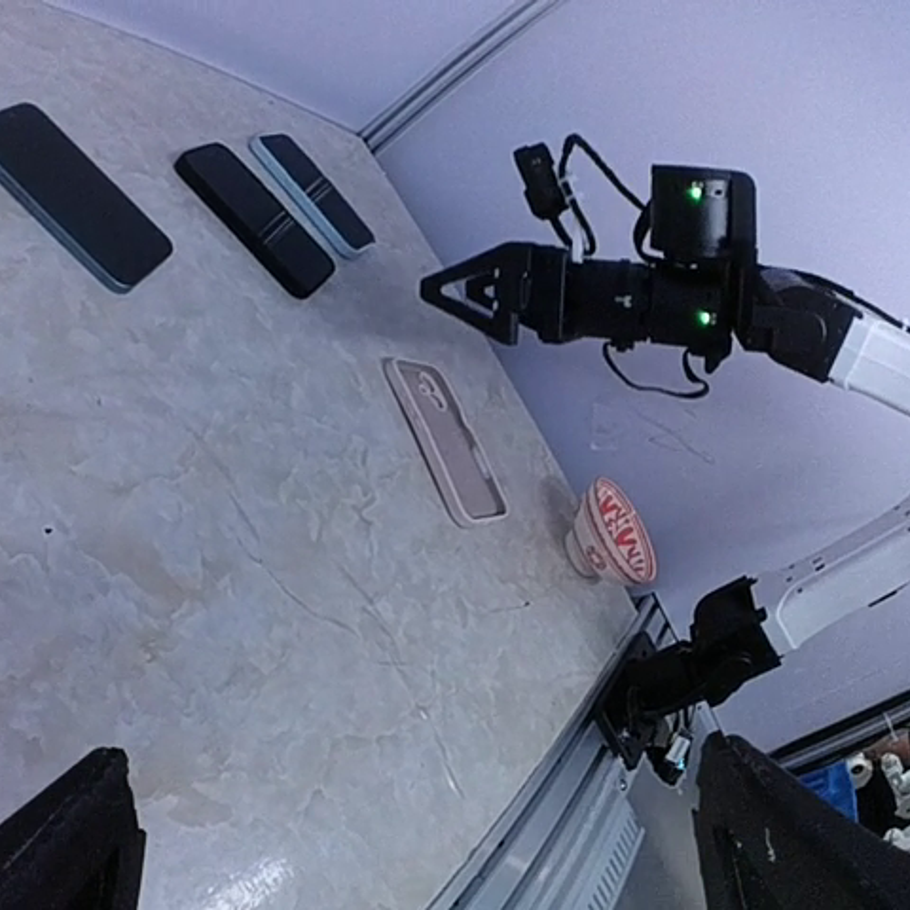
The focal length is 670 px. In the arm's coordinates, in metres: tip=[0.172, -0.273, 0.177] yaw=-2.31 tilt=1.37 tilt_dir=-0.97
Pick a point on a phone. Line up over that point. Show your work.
Phone: at (19, 146)
Spot straight below the gripper: (40, 859)
Error right in the image ~ -0.163 m
Error up in the image ~ 0.325 m
Image right, in the arm's axes = (cos(yaw), sin(yaw)) = (cos(-2.31), sin(-2.31)) = (-0.674, -0.739)
Image up, in the arm's axes = (-sin(yaw), cos(yaw)) = (0.739, -0.674)
Move = error right * image right + error up * image up = -0.163 * (-0.674, -0.739) + 0.325 * (0.739, -0.674) = (0.350, -0.099) m
New position = tip + move = (0.172, -0.273) + (0.350, -0.099) = (0.522, -0.372) m
Distance to move = sqrt(0.350**2 + (-0.099)**2) = 0.364 m
Lined up before the move (within 0.02 m)? 0.364 >= 0.02, so no
